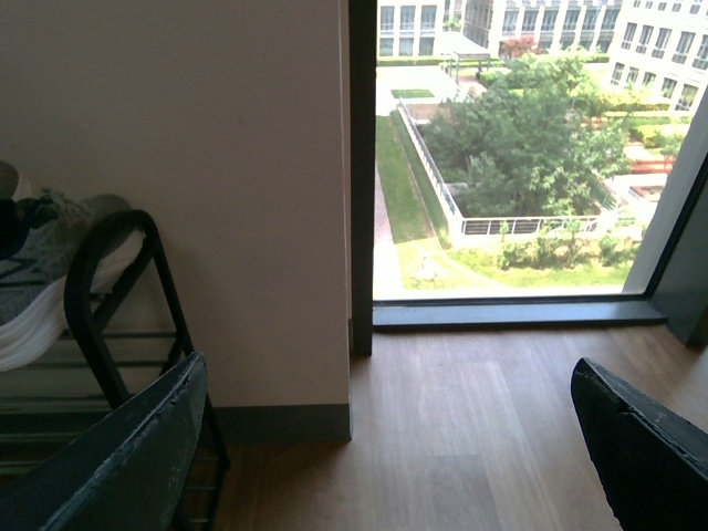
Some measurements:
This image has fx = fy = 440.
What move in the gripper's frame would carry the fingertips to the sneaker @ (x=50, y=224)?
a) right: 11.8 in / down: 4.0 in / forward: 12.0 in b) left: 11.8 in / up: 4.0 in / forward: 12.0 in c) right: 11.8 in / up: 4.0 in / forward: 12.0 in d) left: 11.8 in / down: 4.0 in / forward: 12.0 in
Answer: d
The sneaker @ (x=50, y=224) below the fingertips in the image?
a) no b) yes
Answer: a
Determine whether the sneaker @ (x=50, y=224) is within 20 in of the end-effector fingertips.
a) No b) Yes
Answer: b
